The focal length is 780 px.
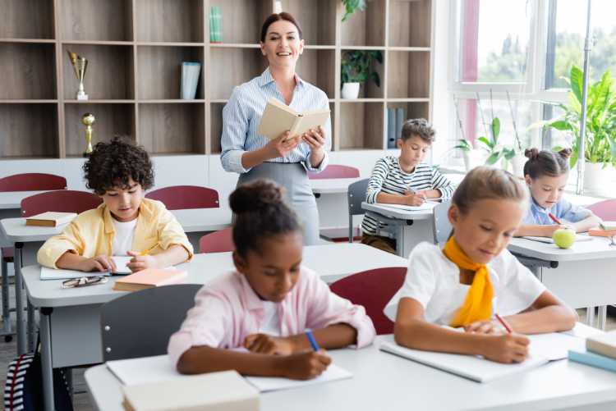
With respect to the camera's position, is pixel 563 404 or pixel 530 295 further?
pixel 530 295

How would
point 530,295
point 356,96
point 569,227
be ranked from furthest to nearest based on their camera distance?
point 356,96
point 569,227
point 530,295

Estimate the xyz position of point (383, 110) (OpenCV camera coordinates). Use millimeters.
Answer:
(608, -762, 6211)

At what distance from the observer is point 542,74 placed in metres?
5.38

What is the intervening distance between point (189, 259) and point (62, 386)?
1.90ft

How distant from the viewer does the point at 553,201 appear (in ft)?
11.0

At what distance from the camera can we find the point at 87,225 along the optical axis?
2.61 metres

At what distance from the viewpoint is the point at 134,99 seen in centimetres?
550

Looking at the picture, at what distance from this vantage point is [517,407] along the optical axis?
1.36m

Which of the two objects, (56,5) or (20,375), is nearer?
(20,375)

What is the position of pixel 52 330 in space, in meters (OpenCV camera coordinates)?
(-0.79, 0.39, 2.40)

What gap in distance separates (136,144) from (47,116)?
125 inches

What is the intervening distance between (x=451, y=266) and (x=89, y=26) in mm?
4553

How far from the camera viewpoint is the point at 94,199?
3.75 m

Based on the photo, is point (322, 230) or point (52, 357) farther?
point (322, 230)

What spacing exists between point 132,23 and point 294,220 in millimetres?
4342

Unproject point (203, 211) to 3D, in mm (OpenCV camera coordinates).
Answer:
(-501, 28, 3715)

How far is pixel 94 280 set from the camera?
92.2 inches

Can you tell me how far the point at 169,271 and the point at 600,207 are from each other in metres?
2.32

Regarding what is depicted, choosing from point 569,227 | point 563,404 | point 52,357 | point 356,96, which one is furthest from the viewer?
point 356,96

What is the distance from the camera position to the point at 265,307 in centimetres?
158

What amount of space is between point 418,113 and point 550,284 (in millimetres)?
3486

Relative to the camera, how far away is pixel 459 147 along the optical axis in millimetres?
5754
